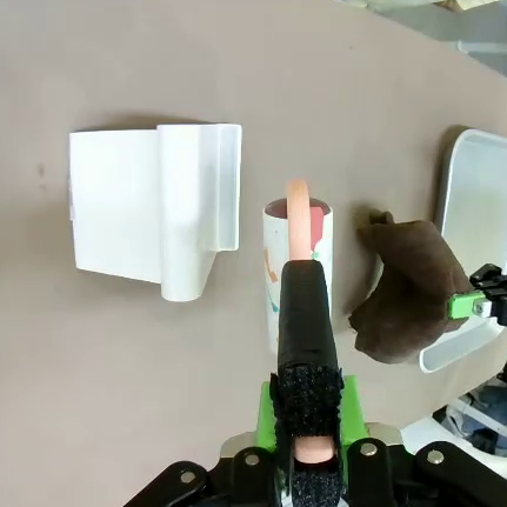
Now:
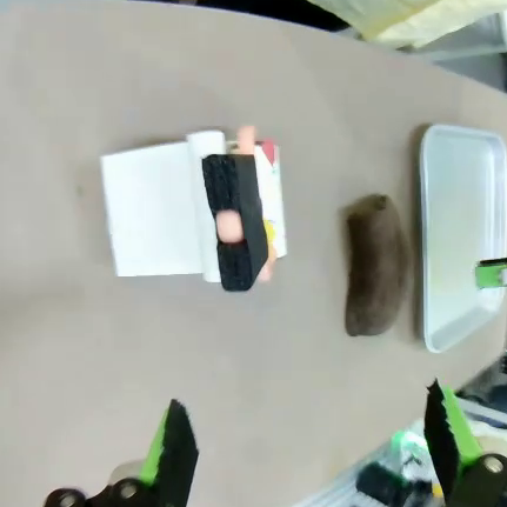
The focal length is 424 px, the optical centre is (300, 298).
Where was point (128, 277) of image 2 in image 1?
[88, 272]
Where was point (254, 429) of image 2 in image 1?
[216, 435]
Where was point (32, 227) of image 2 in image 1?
out of view
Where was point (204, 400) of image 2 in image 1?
[163, 403]
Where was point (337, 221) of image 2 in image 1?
[339, 224]
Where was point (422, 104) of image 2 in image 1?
[459, 103]
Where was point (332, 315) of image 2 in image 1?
hidden
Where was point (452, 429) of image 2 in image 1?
on the gripper
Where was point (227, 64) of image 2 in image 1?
[234, 34]
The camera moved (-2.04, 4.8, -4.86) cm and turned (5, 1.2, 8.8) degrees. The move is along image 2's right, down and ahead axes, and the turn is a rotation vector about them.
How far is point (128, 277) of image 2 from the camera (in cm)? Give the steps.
Match in image 1: (88, 272)
Lens distortion: too large to triangulate
Depth by eye ≈ 34.7 cm
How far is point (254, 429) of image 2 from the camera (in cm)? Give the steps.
Match in image 1: (216, 435)
Lens distortion: too large to triangulate
Depth by eye ≈ 47.1 cm
